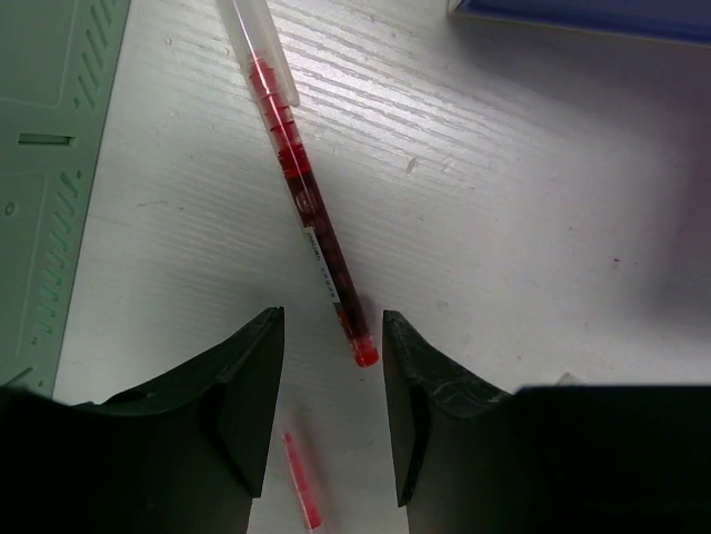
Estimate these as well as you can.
the spot at <359, 289> z distance from camera (cm): 16.7
the spot at <614, 188> z distance from camera (cm): 16.2
farther from camera (the spot at <50, 201> vs the spot at <68, 394>): spot at <68, 394>
depth to the spot at <573, 170> (cm): 15.9
